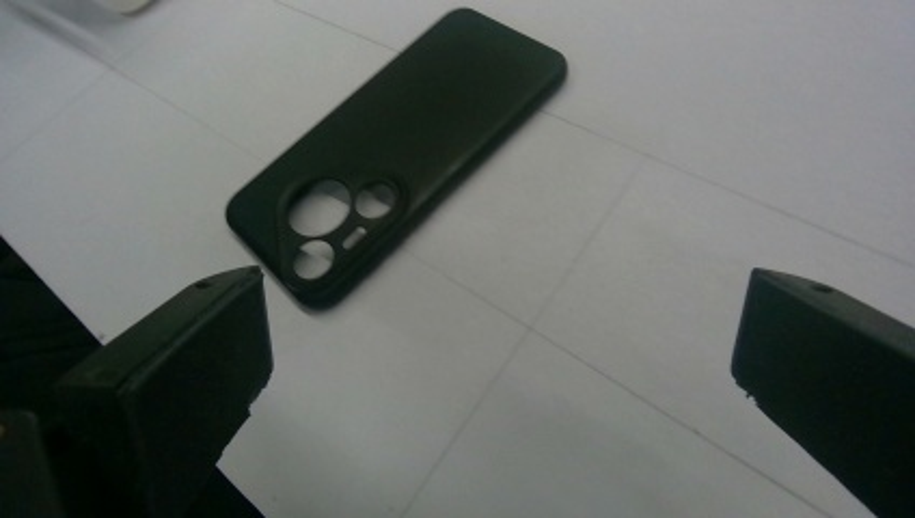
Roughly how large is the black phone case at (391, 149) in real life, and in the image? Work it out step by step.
True size ≈ 16.2 cm
Edges: (268, 265), (517, 32)
Size in pixels = sqrt((517 - 268)^2 + (265 - 32)^2) = 341 px
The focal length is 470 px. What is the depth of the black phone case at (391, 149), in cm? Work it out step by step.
Depth = focal length * true size / size in pixels = 470 * 16.2 / 341 = 22.3 cm
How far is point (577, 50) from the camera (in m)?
0.23
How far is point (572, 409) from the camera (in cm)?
16.3
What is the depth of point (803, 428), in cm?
7.8
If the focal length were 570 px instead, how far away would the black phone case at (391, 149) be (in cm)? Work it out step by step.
Depth = focal length * true size / size in pixels = 570 * 16.2 / 341 = 27.1 cm
